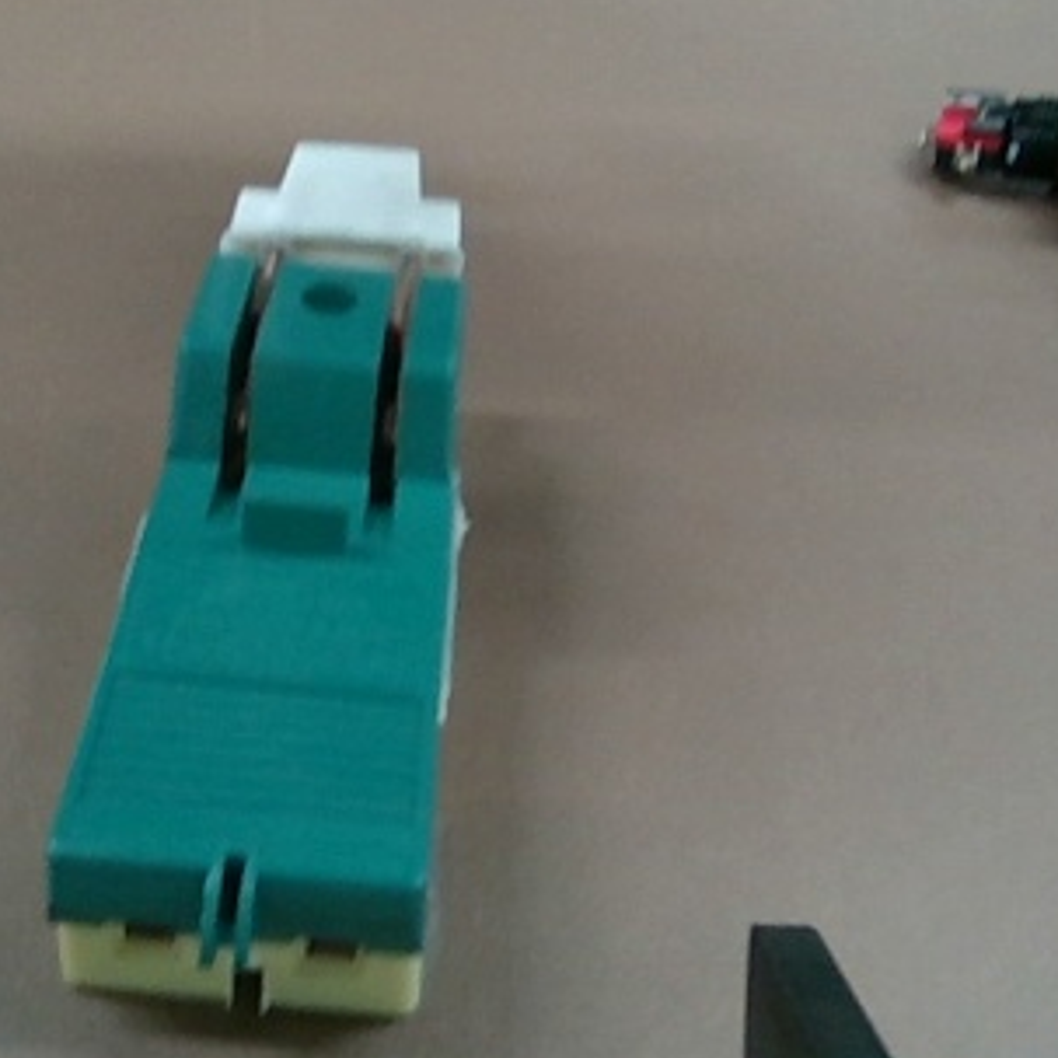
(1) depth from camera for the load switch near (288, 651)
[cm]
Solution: Around 17.4 centimetres.
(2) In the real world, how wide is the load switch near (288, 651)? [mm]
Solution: 44 millimetres, roughly.
